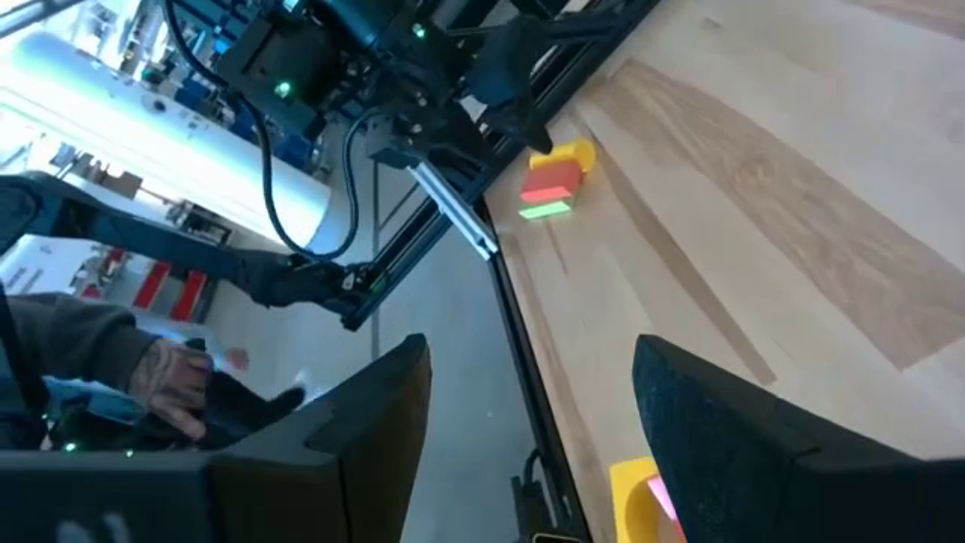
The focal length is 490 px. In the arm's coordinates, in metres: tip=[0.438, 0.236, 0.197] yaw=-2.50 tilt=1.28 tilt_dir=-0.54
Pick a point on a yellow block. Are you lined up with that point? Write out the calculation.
Yellow block: at (578, 151)
Spot straight below the gripper: (883, 522)
Offset right in the picture ≈ -0.081 m
Offset up in the picture ≈ 0.320 m
Picture right, in the arm's axes = (cos(yaw), sin(yaw)) = (cos(-2.50), sin(-2.50)) = (-0.801, -0.598)
Picture up, in the arm's axes = (-sin(yaw), cos(yaw)) = (0.598, -0.801)
Move = offset right · picture right + offset up · picture up = -0.081 · (-0.801, -0.598) + 0.320 · (0.598, -0.801) = (0.256, -0.208) m
Target = tip + move = (0.438, 0.236) + (0.256, -0.208) = (0.694, 0.028) m
Distance to move = √(0.256² + (-0.208)²) = 0.330 m
Lined up (within 0.02 m)? 0.330 ≥ 0.02, so no
